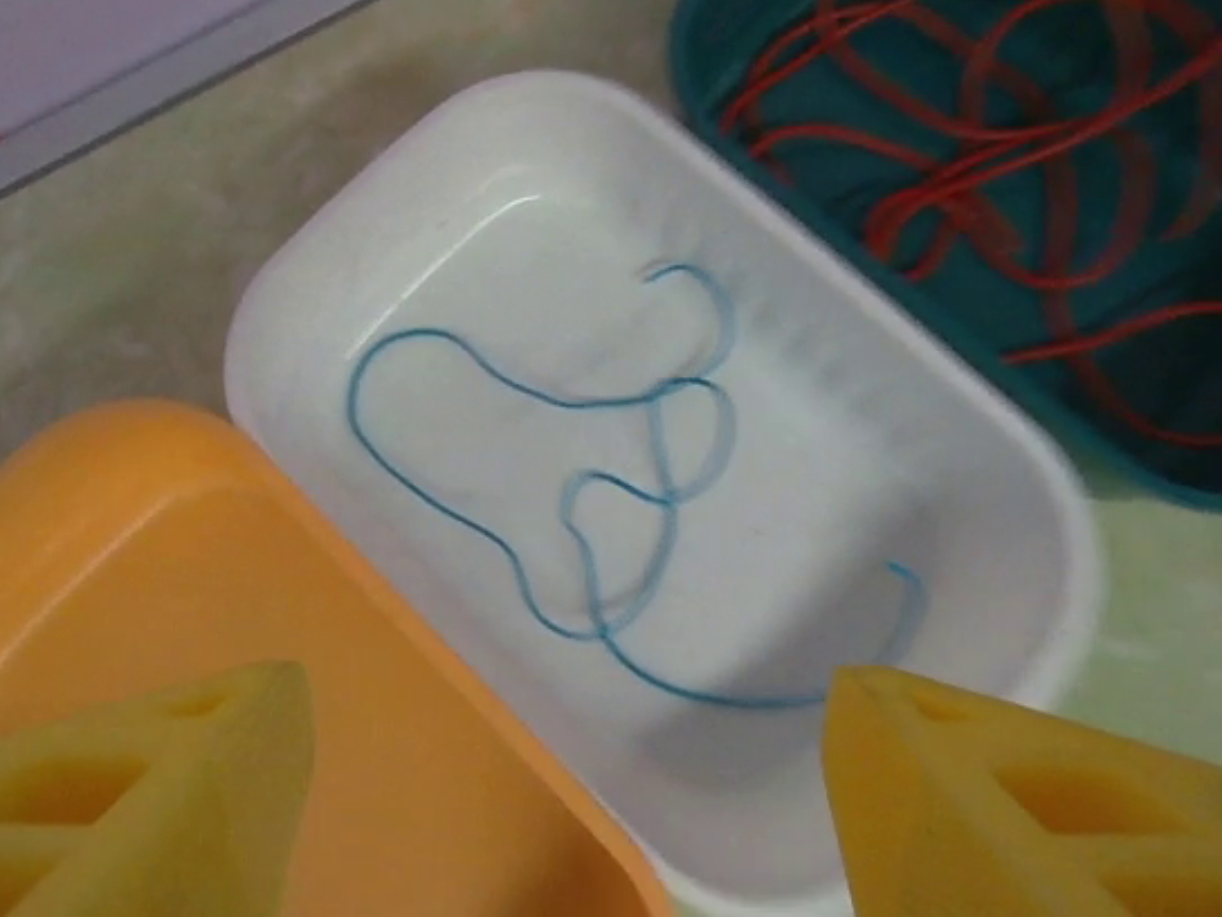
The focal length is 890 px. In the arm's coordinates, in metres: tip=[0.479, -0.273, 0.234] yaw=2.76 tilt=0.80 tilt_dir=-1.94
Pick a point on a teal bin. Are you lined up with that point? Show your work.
Teal bin: pixel (1198, 376)
Spot straight below the gripper: (578, 642)
Offset right in the picture ≈ 0.222 m
Offset up in the picture ≈ 0.093 m
Picture right, in the arm's axes = (cos(yaw), sin(yaw)) = (cos(2.76), sin(2.76)) = (-0.928, 0.372)
Picture up, in the arm's axes = (-sin(yaw), cos(yaw)) = (-0.372, -0.928)
Move = offset right * picture right + offset up * picture up = 0.222 * (-0.928, 0.372) + 0.093 * (-0.372, -0.928) = (-0.241, -0.004) m
Goal = tip + move = (0.479, -0.273) + (-0.241, -0.004) = (0.238, -0.277) m
Distance to move = sqrt((-0.241)^2 + (-0.004)^2) = 0.241 m
Lined up (within 0.02 m)? 0.241 >= 0.02, so no
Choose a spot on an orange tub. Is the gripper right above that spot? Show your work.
Orange tub: pixel (135, 556)
Spot straight below the gripper: (578, 642)
Offset right in the picture ≈ -0.153 m
Offset up in the picture ≈ 0.026 m
Picture right, in the arm's axes = (cos(yaw), sin(yaw)) = (cos(2.76), sin(2.76)) = (-0.928, 0.372)
Picture up, in the arm's axes = (-sin(yaw), cos(yaw)) = (-0.372, -0.928)
Move = offset right * picture right + offset up * picture up = -0.153 * (-0.928, 0.372) + 0.026 * (-0.372, -0.928) = (0.132, -0.081) m
Goal = tip + move = (0.479, -0.273) + (0.132, -0.081) = (0.611, -0.354) m
Distance to move = sqrt(0.132^2 + (-0.081)^2) = 0.155 m
Lined up (within 0.02 m)? 0.155 >= 0.02, so no
